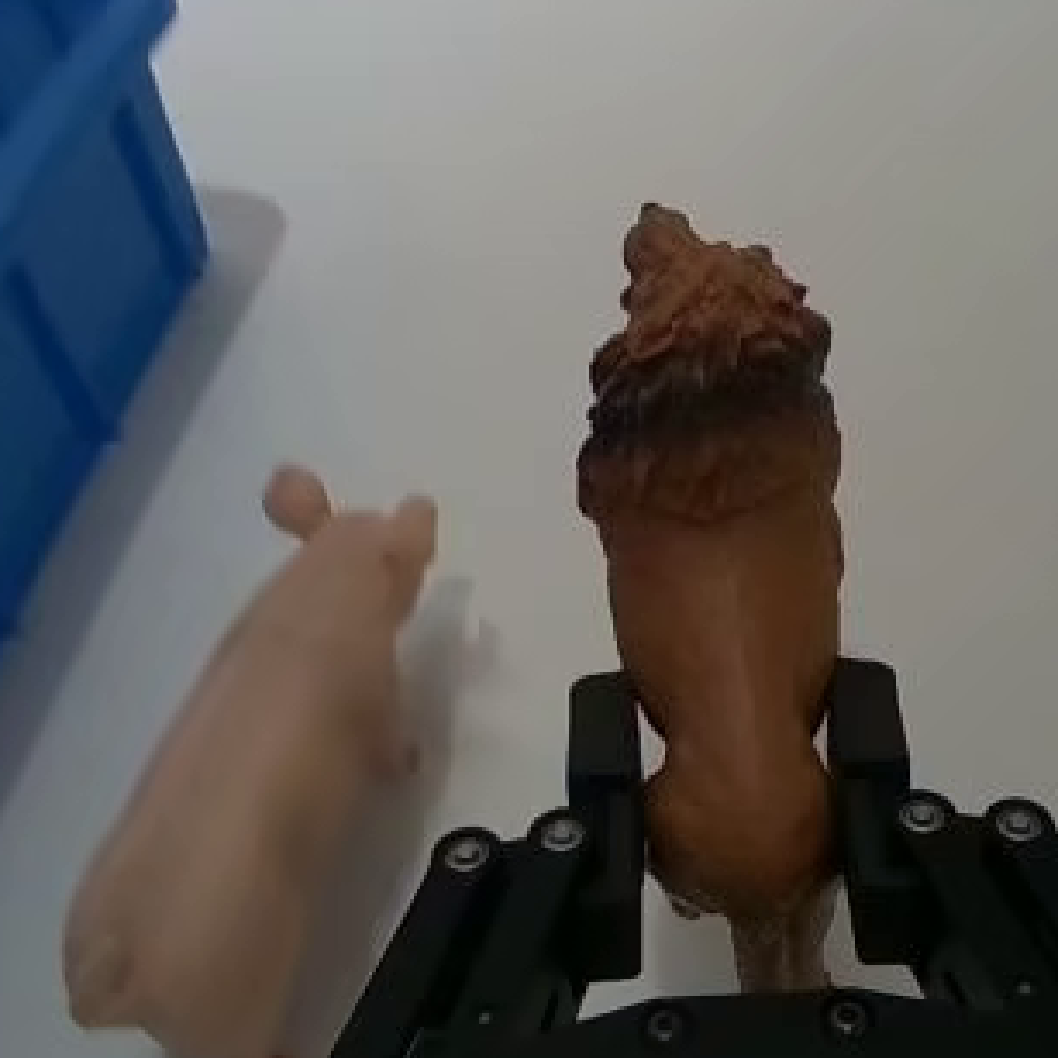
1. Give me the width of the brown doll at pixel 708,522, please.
Probably around 2.9 cm.
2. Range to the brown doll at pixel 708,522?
Somewhere near 16.5 cm.
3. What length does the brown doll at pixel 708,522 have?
I make the brown doll at pixel 708,522 about 8.0 cm.
